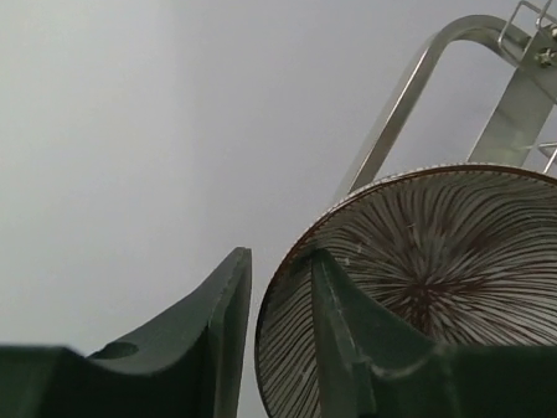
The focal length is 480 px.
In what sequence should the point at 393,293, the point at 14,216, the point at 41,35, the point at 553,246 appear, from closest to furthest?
1. the point at 553,246
2. the point at 393,293
3. the point at 41,35
4. the point at 14,216

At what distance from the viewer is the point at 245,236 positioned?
16.10 inches

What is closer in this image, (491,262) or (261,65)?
(491,262)

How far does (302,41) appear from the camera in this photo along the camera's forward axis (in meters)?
0.378

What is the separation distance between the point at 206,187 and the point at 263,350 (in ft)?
0.860

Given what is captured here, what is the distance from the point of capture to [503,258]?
156mm

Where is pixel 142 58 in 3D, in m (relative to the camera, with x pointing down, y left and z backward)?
(-0.117, 0.106, -0.374)

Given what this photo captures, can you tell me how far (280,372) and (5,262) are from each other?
33.4cm

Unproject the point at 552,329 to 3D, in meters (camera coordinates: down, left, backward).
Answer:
(0.039, -0.090, -0.155)

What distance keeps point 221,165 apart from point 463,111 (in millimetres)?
208

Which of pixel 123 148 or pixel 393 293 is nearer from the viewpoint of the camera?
pixel 393 293

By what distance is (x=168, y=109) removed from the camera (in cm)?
38.3

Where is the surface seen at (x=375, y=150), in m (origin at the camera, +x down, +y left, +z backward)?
(-0.031, -0.051, -0.251)

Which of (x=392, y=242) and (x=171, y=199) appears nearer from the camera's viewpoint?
(x=392, y=242)

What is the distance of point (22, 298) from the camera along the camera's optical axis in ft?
1.339

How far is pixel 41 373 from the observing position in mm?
34

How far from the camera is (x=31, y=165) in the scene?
0.386 metres

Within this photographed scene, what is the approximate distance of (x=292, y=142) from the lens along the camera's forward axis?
39.5cm

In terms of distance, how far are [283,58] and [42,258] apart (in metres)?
0.256

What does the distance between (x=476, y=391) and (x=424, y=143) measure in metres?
0.391

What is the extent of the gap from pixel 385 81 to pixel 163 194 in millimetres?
204

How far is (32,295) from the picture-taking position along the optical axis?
40.8 centimetres

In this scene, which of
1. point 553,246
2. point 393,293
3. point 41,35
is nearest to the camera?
point 553,246
